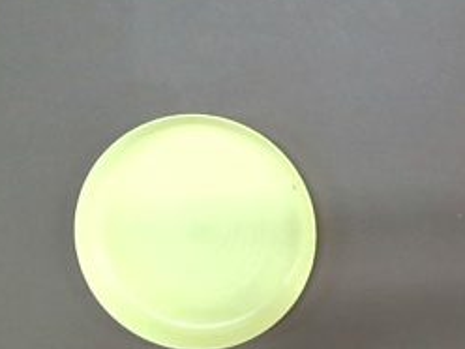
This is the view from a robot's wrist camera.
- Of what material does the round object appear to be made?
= It appears to be made of plastic.
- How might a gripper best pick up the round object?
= Grasp it gently by the rim.
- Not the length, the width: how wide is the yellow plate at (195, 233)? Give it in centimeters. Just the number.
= 19
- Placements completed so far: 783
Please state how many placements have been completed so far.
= A total of 783 placements have been completed so far.
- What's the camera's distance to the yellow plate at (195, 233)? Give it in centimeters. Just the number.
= 57
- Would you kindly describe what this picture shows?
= The picture shows a round, pale yellow-green object resembling a plate or lid, resting on a plain grey surface.
